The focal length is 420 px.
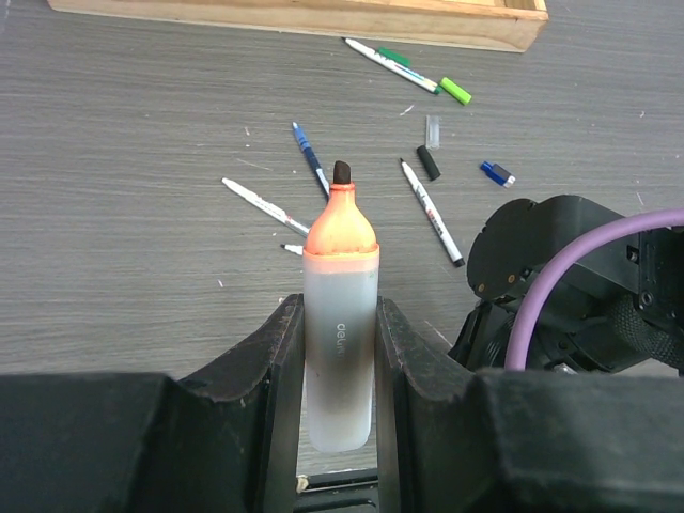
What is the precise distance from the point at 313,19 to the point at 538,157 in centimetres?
31.1

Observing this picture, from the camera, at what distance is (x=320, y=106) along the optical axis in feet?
1.53

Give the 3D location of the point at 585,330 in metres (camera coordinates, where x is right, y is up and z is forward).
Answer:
(0.131, -0.039, 0.223)

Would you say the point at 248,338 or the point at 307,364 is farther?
the point at 307,364

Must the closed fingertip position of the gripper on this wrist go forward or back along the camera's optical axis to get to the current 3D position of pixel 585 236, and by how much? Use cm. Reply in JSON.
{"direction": "forward", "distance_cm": 1.9}

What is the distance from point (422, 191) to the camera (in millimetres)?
447

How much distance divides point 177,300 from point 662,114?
665 mm

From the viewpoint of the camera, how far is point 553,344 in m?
0.25

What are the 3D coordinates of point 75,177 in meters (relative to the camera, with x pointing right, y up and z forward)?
(-0.250, 0.075, 0.388)

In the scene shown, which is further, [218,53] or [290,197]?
[218,53]

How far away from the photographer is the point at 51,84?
41.2cm

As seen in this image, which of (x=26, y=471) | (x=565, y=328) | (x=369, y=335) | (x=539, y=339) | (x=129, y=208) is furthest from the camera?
(x=129, y=208)

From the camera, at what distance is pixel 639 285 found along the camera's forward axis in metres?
0.19

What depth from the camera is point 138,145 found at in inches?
16.13

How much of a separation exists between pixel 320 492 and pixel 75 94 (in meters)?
0.44

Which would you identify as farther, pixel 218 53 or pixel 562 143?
pixel 562 143

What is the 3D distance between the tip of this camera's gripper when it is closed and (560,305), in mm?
120

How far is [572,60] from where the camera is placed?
0.57m

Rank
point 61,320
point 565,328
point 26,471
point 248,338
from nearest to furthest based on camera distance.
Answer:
point 26,471 < point 248,338 < point 565,328 < point 61,320

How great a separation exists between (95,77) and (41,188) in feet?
0.43

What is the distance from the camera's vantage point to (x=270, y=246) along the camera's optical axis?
0.40m

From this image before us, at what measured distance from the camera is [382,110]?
1.577ft

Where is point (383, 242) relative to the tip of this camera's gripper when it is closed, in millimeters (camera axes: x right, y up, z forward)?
(44, 34, 279)

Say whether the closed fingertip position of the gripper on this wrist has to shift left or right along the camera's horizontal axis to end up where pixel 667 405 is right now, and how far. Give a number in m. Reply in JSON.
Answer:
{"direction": "right", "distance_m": 0.029}

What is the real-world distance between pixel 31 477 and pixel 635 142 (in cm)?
67.8

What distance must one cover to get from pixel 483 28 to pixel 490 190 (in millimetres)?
210

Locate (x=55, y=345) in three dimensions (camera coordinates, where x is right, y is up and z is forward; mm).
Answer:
(-237, -72, 341)
